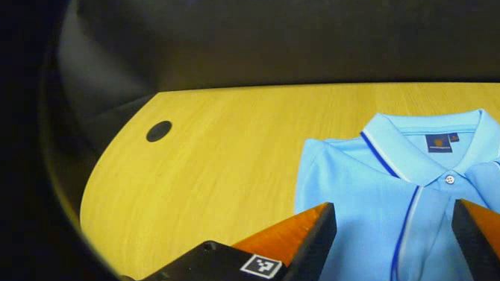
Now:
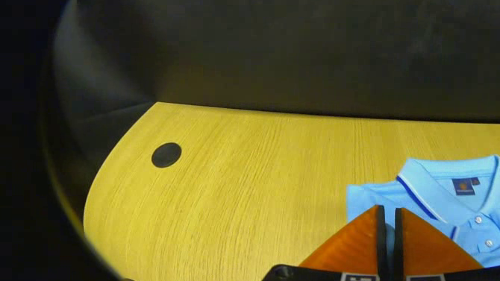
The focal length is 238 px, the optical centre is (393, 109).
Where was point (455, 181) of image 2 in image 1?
[429, 137]
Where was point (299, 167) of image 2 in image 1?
[268, 129]
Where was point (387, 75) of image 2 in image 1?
[355, 37]
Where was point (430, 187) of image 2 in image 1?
[397, 143]
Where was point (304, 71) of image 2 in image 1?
[277, 42]
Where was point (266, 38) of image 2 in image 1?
[240, 16]
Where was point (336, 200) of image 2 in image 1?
[294, 157]
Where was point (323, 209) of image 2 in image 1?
[279, 164]
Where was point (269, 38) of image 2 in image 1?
[242, 16]
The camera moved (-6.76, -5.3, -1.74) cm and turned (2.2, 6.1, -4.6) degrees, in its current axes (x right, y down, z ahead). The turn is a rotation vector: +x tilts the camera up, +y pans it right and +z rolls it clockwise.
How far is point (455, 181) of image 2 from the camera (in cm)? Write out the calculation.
Same point in image 1: (429, 137)
Lens distortion: too large to triangulate
Estimated depth ≈ 27.8 cm
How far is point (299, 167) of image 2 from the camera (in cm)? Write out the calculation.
Same point in image 1: (268, 129)
Lens distortion: too large to triangulate
Estimated depth ≈ 25.3 cm
